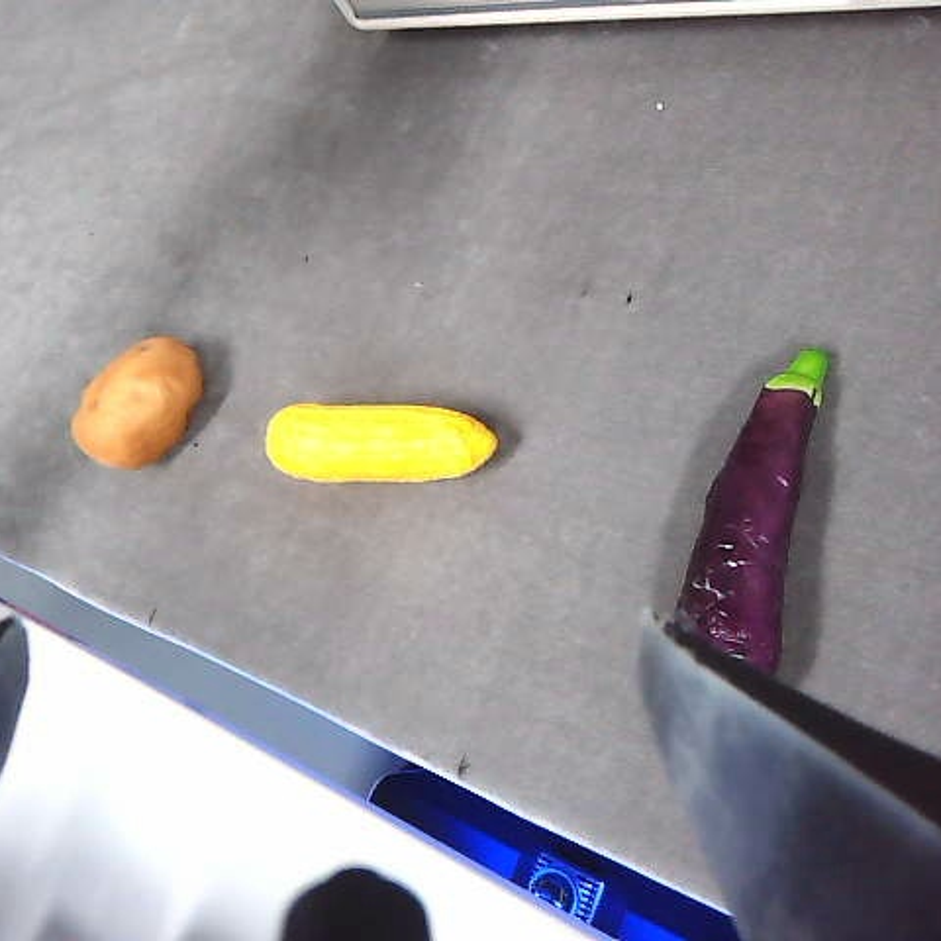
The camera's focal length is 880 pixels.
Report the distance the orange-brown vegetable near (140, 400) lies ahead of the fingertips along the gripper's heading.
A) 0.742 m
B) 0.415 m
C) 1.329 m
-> B) 0.415 m
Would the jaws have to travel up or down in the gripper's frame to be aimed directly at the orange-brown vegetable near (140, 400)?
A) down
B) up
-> A) down
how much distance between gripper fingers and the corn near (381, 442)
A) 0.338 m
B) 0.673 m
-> A) 0.338 m
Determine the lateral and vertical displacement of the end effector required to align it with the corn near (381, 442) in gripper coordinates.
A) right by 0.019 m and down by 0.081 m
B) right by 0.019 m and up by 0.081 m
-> A) right by 0.019 m and down by 0.081 m
